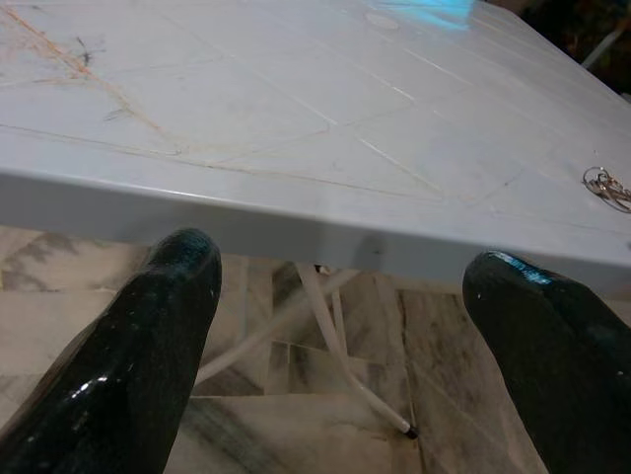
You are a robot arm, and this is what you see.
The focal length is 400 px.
Question: Using depth, how far is the keys at pixel column 606, row 186 from the surface at column 462, row 383?
Answer: 78.3 cm.

Question: What distance separates the keys at pixel column 606, row 186 from the camera?
Answer: 36.2 cm.

Question: From this vantage point, how far off is the surface at column 206, row 187?
Answer: 21.7 cm.

Question: Estimate how far from the lens the surface at column 260, row 207 is.
Answer: 21.7 cm.

Question: what is distance between the surface at column 520, row 307 and the surface at column 206, row 187
Answer: 17.5 cm.

Question: Compare the surface at column 520, row 307 with the surface at column 241, row 381: which one is closer to the camera?
Answer: The surface at column 520, row 307.

Question: Depth reading at the surface at column 225, row 167?
Answer: 24.0 cm.

Question: i need the depth for the surface at column 462, row 383
Answer: 101.7 cm.

